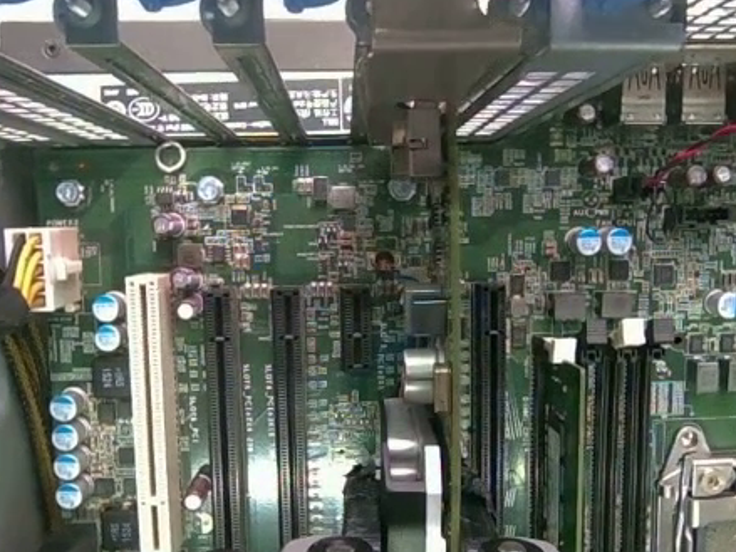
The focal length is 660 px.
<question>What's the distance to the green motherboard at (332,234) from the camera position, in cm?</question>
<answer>about 20.6 cm</answer>
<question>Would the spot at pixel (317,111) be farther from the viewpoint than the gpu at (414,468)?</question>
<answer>yes</answer>
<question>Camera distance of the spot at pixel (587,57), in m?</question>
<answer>about 0.100 m</answer>
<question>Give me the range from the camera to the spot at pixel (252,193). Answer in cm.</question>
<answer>about 20.4 cm</answer>
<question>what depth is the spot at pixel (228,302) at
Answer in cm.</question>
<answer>about 20.4 cm</answer>
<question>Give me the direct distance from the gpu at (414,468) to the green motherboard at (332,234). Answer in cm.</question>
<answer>about 9.3 cm</answer>
